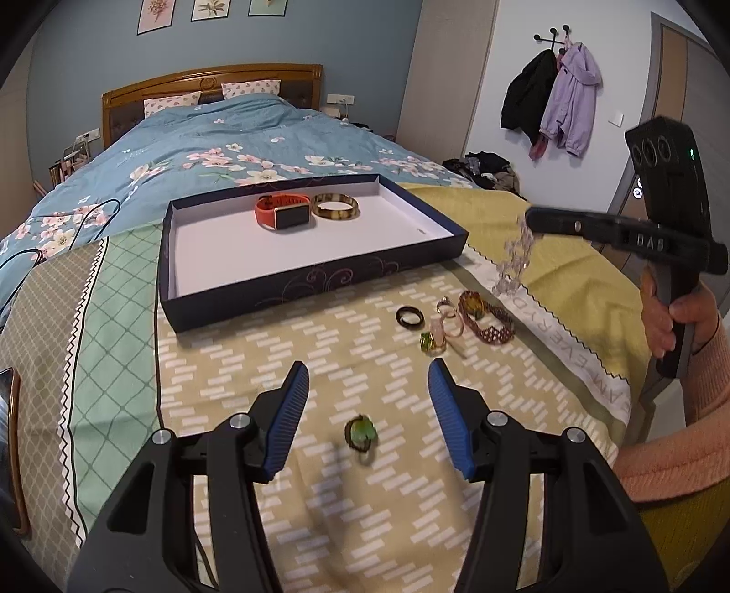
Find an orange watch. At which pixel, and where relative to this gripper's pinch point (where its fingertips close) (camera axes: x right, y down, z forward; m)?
(283, 212), offset (-0.089, -0.121, 0.149)

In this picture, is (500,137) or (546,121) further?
(500,137)

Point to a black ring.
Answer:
[409,316]

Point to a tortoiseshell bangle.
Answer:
[336, 206]

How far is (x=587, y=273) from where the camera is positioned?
35.2 centimetres

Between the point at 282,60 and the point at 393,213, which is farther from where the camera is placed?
the point at 282,60

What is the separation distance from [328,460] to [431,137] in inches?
99.42

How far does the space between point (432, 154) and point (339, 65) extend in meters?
1.161

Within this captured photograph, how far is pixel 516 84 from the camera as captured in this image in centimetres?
120.4

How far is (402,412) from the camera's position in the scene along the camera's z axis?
16.1cm

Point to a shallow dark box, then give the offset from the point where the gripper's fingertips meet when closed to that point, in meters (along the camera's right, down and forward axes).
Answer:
(256, 292), offset (-0.080, -0.036, 0.060)

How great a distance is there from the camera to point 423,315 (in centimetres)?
22.9

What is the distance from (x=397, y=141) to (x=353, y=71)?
875mm

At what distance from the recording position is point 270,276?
18.8cm

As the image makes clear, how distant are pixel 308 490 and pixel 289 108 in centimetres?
201.6

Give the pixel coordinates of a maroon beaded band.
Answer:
[486, 319]

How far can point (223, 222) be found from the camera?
0.290m

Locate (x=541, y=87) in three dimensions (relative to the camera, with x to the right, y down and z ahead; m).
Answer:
(0.991, -1.180, 1.042)

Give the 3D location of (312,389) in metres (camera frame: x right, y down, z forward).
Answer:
(-0.034, 0.059, 0.163)

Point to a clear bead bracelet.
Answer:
(516,256)

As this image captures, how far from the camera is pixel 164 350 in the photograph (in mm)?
158

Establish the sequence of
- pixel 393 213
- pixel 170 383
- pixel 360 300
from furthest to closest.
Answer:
1. pixel 393 213
2. pixel 360 300
3. pixel 170 383

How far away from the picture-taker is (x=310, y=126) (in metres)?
1.318
